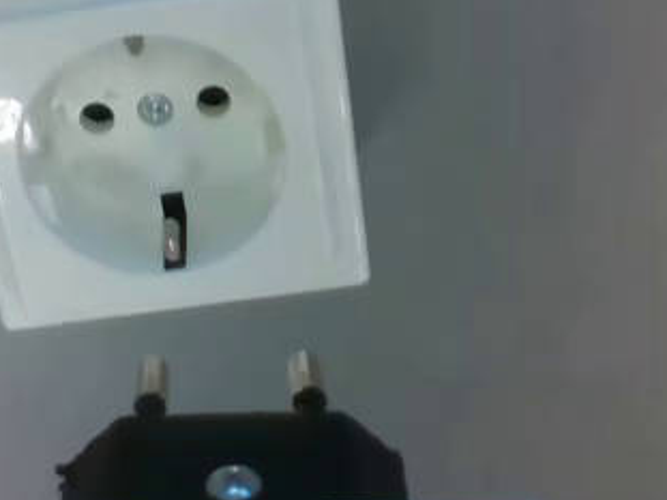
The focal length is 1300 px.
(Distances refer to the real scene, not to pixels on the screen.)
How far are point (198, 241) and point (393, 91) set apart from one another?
5.9 centimetres

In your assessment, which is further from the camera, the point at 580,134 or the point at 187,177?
the point at 580,134

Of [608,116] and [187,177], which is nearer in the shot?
[187,177]

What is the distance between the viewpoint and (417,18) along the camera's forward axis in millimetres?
238

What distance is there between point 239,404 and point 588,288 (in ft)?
0.249

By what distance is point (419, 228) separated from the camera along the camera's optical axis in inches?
10.23

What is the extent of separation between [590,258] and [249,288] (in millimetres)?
90

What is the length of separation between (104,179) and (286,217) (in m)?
0.033

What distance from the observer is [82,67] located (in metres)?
0.194

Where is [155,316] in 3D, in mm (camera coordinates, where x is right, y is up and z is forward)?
(-36, -14, 265)

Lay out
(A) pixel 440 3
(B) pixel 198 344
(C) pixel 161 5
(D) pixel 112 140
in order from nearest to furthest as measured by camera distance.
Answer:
(C) pixel 161 5, (D) pixel 112 140, (A) pixel 440 3, (B) pixel 198 344

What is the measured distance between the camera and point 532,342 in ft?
0.905

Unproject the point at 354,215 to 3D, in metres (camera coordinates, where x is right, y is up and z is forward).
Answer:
(0.003, 0.005, 0.200)

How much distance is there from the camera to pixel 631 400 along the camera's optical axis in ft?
0.937

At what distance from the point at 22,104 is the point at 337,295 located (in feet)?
0.324

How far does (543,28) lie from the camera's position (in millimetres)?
242

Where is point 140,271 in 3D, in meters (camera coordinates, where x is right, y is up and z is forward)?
(-0.030, -0.003, 0.202)

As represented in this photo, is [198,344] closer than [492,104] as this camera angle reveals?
No

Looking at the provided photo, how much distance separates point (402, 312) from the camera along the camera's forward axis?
269mm

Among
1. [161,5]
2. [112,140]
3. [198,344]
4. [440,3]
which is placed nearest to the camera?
[161,5]

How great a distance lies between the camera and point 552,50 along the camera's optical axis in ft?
0.800

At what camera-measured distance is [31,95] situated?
0.184 metres

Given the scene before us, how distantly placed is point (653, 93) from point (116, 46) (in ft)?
0.355
